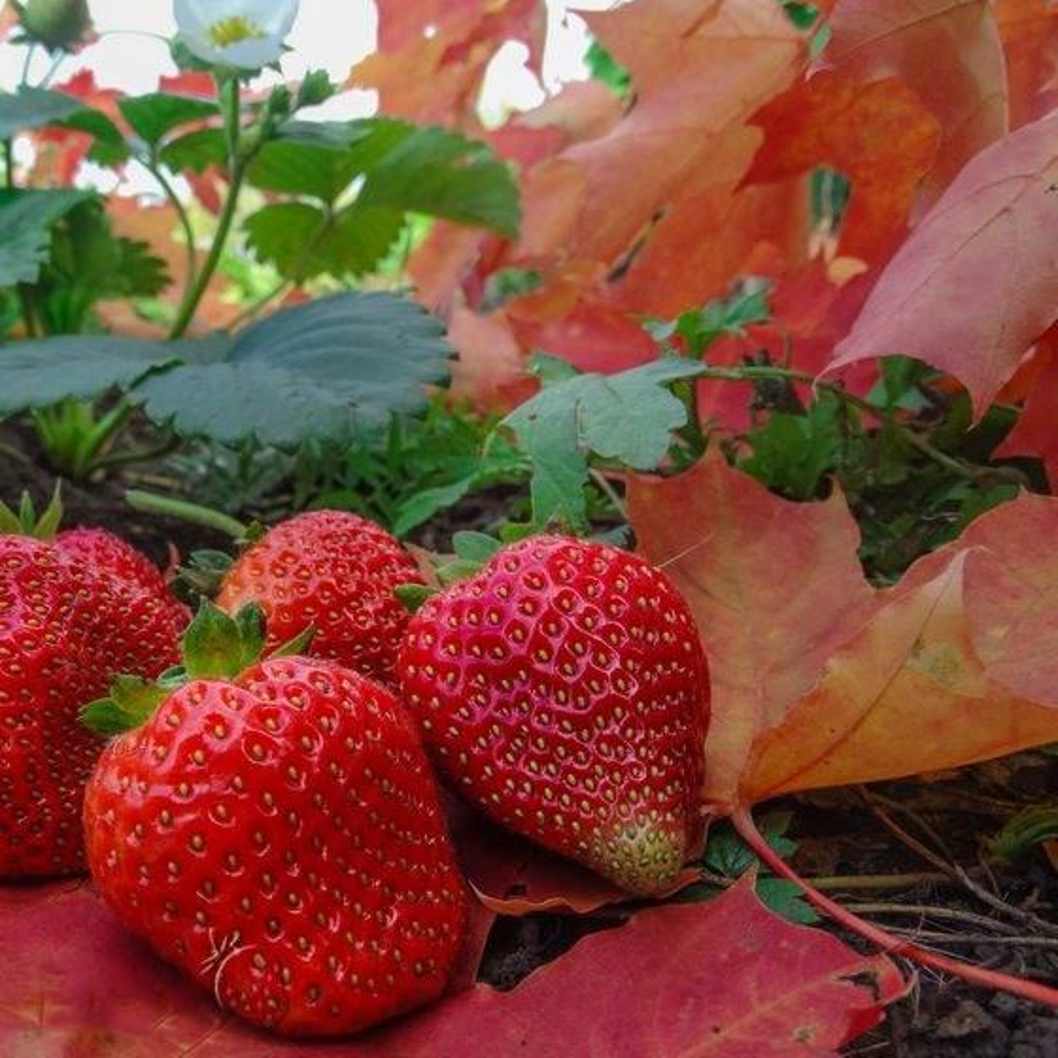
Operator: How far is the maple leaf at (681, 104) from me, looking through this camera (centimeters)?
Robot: It's about 31 centimeters away.
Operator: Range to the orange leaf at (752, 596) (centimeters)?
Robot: The depth is 25 centimeters.
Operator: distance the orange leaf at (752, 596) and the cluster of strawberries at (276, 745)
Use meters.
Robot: They're about 0.07 meters apart.
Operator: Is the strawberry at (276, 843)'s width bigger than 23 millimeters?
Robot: Yes
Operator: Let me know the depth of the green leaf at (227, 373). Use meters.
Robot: Roughly 0.32 meters from the viewpoint.
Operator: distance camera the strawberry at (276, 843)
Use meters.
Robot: That's 0.21 meters.
